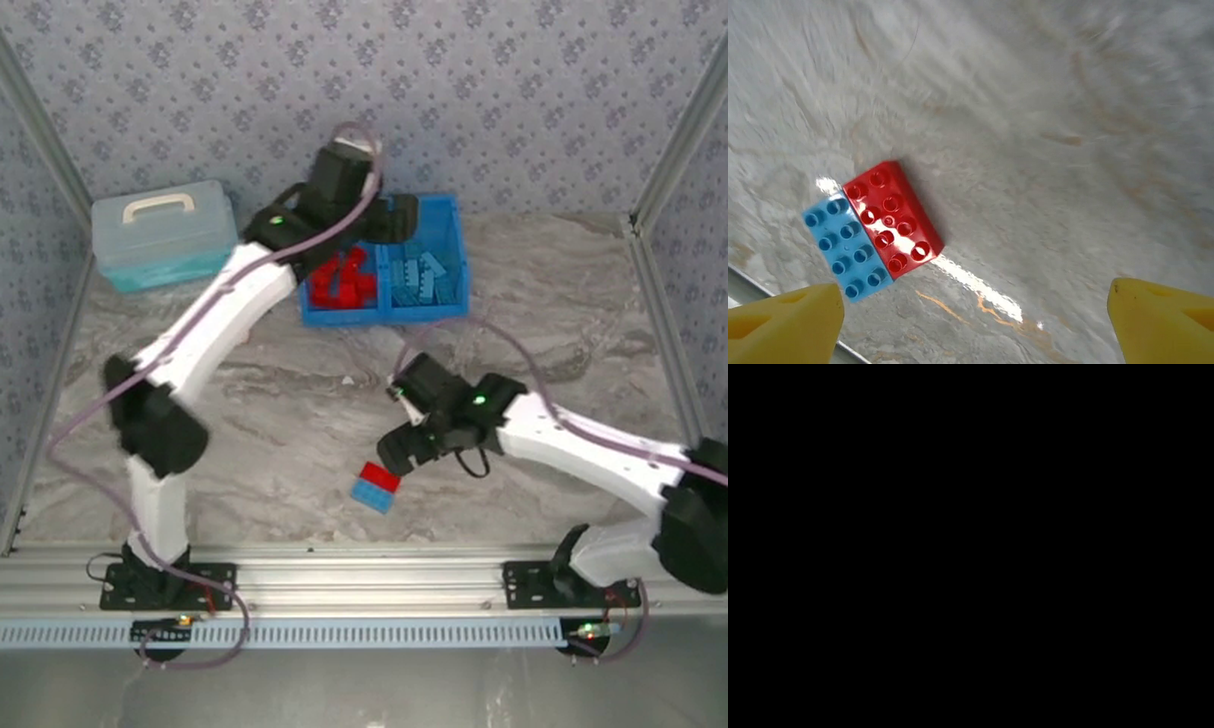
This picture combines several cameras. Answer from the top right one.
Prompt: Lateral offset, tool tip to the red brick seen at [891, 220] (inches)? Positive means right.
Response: -1.9

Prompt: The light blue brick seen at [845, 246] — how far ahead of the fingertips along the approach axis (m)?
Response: 0.074

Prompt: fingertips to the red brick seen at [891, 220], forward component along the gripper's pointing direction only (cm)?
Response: 7.7

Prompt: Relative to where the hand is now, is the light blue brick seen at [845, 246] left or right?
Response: left

